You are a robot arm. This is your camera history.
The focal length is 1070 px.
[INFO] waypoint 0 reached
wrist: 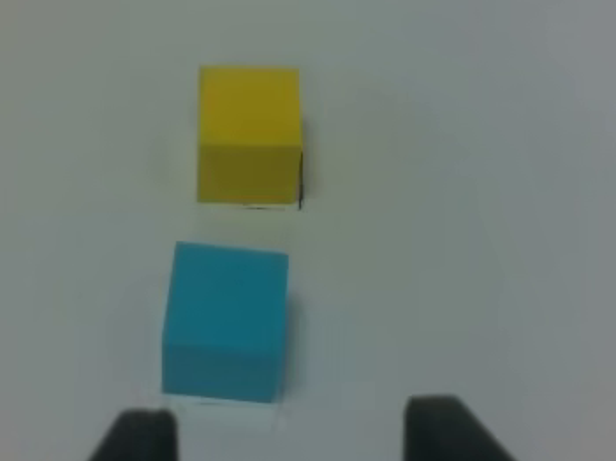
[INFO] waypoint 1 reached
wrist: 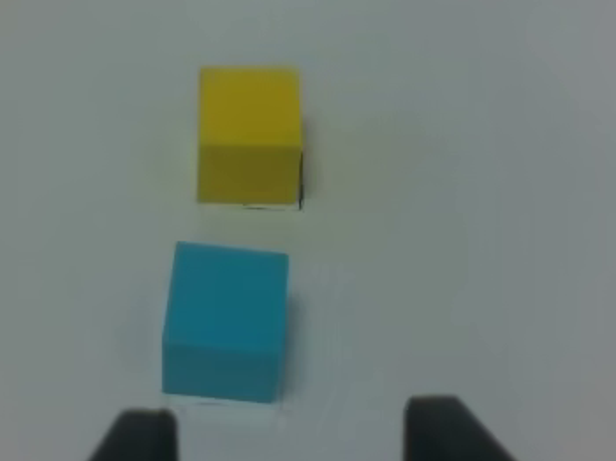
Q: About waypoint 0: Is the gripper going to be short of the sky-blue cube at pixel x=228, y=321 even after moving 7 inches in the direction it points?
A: yes
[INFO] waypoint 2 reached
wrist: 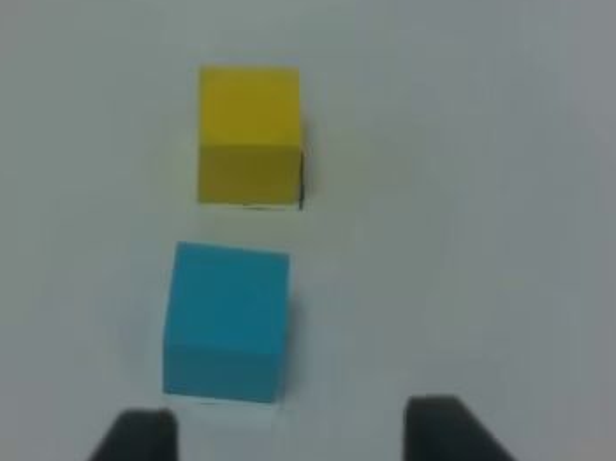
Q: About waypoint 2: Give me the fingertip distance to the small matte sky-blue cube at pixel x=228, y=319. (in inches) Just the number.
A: 10
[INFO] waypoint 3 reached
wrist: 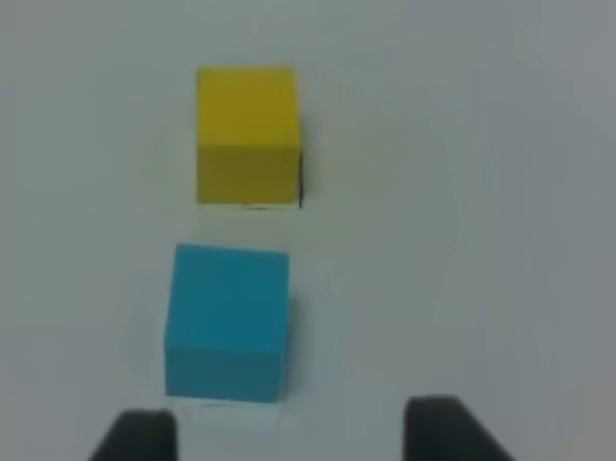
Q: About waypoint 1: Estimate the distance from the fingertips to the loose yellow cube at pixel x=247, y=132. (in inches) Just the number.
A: 12
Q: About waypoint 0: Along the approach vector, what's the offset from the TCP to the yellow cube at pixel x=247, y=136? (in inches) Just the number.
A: 11
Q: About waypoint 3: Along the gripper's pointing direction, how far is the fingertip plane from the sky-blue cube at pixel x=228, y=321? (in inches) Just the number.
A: 9
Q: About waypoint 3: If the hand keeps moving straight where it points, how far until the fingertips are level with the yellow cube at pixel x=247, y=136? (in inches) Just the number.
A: 11
